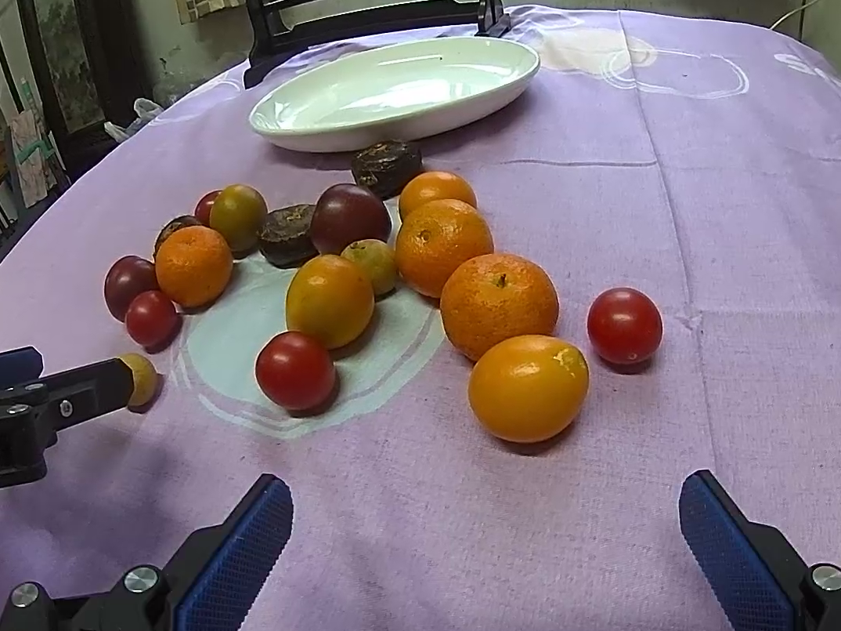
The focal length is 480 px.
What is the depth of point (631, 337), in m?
0.17
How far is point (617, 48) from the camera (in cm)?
44.3
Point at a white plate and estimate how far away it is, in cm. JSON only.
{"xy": [413, 88], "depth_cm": 41.4}
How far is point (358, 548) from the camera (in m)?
0.14
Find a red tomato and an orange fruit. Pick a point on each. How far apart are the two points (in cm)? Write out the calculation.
Red tomato: pixel (626, 325), depth ≈ 16.9 cm
Orange fruit: pixel (496, 297), depth ≈ 17.0 cm
Gap across the image ≈ 4.8 cm
Depth gap = 17.0 − 16.9 = 0.1 cm
Distance = √(gap across the image² + depth gap²) = √(4.8² + 0.1²) = 4.8 cm
